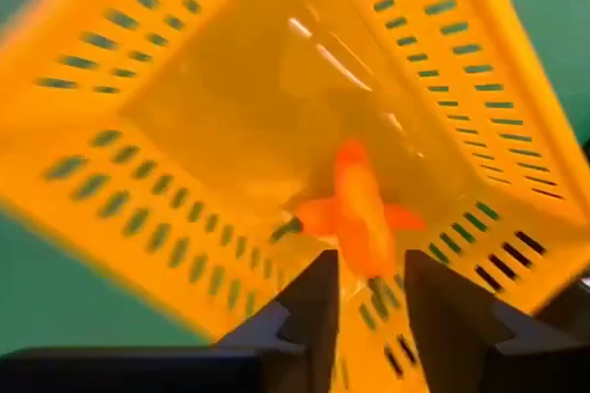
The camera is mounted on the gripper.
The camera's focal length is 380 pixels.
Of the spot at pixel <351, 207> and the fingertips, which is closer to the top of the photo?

the spot at pixel <351, 207>

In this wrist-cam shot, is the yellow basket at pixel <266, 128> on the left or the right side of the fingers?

left

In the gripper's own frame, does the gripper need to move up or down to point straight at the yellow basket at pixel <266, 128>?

up

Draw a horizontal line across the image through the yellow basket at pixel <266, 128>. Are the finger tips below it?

yes

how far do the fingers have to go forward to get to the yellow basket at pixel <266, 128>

0.043m

